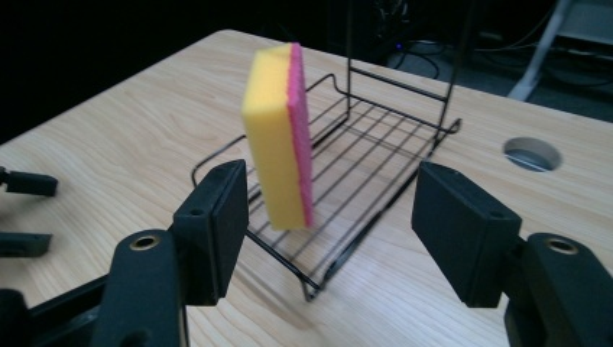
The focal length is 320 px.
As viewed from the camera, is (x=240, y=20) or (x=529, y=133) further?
(x=240, y=20)

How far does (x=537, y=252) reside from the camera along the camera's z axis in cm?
6.3

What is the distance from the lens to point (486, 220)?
7.0cm

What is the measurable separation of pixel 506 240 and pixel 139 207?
1.056 ft

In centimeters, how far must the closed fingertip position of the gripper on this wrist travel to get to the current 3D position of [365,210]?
17.6

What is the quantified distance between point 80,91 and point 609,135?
42.27 inches

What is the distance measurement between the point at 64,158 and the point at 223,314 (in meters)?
0.30

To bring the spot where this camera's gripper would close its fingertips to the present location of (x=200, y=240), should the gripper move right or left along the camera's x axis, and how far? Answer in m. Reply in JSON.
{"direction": "left", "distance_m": 0.033}

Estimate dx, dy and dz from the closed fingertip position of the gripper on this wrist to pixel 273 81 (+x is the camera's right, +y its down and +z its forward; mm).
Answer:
(-26, -55, 53)

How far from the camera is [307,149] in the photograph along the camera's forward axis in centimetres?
20.8

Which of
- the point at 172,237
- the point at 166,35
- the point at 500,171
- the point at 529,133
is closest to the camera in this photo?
the point at 172,237

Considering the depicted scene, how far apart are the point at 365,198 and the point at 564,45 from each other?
75.31 inches

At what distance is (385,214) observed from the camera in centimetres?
27.5

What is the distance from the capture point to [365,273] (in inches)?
9.44

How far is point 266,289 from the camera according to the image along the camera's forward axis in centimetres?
23.9

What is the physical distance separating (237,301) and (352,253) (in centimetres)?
9.5

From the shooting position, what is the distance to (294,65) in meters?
0.18

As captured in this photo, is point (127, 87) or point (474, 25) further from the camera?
point (474, 25)

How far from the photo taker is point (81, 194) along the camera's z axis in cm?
33.5

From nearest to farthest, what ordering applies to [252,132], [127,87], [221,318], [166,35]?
[252,132], [221,318], [127,87], [166,35]

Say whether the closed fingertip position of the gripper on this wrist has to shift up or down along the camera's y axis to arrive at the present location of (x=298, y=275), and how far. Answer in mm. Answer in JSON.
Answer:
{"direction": "down", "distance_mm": 59}

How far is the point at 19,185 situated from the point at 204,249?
1.170 ft

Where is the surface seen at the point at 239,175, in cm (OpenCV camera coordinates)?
(-2.0, 0.1, 9.3)

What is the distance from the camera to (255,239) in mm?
219

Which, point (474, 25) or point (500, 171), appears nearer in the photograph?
point (500, 171)

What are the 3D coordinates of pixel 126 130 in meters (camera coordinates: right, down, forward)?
(-0.233, -0.055, 0.406)

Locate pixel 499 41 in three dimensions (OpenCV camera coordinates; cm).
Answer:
(105.4, -71.9, 169.8)
